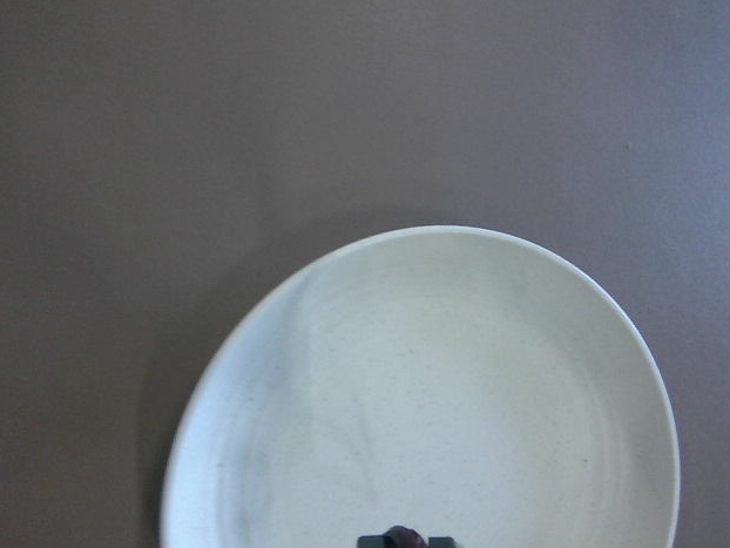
Of the surface at [329, 268] and the surface at [720, 225], the one sitting further away is the surface at [720, 225].
